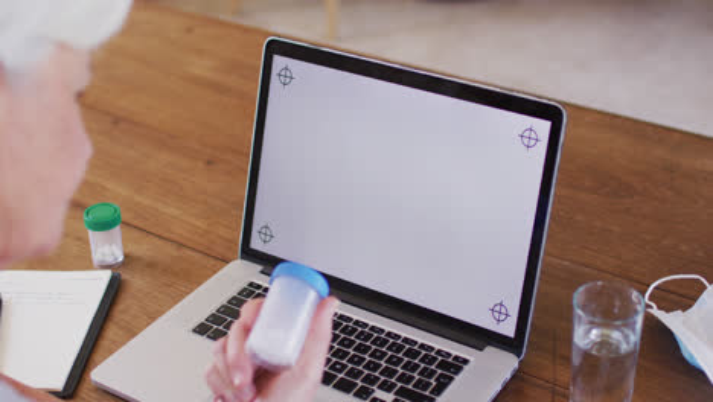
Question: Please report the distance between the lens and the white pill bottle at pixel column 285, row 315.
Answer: about 1.00 m

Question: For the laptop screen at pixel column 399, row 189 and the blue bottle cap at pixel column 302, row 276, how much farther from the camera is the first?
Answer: about 0.22 m

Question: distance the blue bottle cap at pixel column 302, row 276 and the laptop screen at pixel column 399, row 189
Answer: about 0.25 m

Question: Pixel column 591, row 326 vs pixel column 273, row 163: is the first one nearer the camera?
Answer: yes

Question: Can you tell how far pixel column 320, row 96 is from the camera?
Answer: about 1.26 m

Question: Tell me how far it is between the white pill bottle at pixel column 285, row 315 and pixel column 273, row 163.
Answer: about 0.32 m

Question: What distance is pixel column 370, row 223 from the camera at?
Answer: about 1.25 m

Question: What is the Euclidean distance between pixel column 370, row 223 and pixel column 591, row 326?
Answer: about 0.25 m

